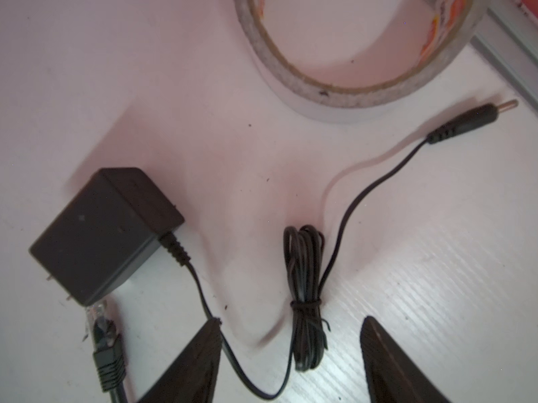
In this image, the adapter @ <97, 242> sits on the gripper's left.
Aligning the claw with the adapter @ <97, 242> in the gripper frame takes 8.2cm left and 2.7cm up.
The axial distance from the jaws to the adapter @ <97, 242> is 2.0cm.
